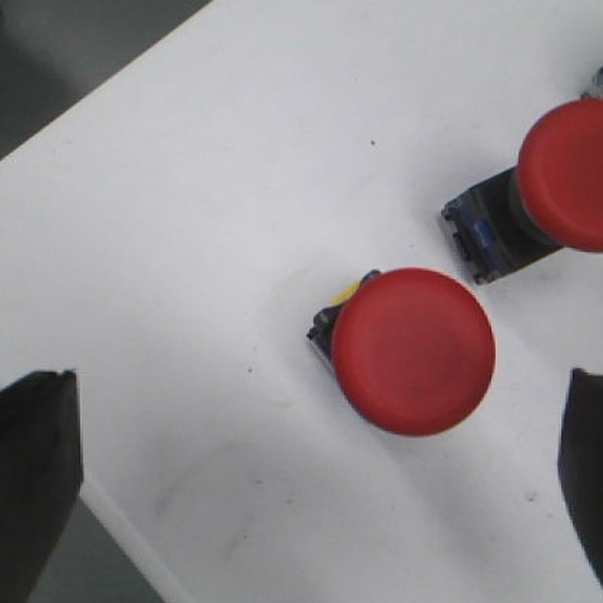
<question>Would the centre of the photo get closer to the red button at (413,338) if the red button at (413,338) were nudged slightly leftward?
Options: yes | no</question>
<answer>yes</answer>
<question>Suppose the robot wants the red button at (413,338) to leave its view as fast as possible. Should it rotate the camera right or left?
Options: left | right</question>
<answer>left</answer>
